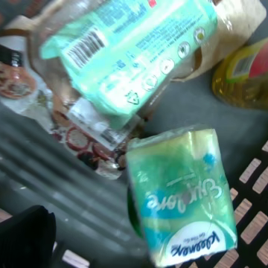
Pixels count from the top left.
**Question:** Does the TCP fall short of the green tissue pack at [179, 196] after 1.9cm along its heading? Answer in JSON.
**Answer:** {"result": true}

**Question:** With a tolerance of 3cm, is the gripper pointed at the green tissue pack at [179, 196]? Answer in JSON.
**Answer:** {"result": true}

